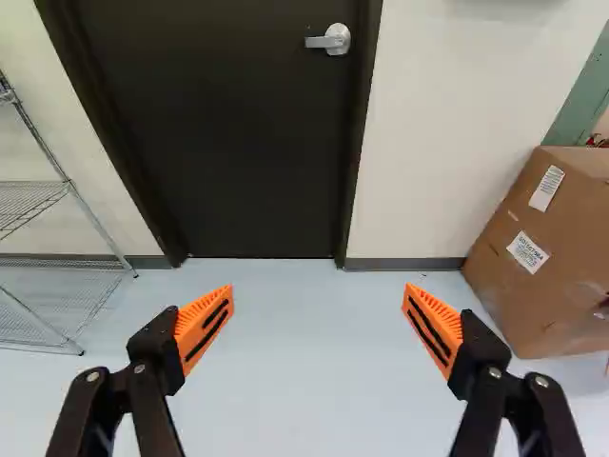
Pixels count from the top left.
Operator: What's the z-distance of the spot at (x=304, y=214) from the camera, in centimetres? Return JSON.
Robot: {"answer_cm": 110.8}
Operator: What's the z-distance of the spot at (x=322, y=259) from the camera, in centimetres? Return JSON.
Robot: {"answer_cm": 129.4}
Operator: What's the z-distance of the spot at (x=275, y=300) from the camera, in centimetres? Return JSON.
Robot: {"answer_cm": 108.5}
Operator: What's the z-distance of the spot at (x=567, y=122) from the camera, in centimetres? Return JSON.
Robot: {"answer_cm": 75.9}
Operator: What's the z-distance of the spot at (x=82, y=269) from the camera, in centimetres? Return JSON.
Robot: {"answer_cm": 120.8}
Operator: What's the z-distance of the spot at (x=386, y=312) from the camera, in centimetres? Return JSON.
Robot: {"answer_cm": 103.9}
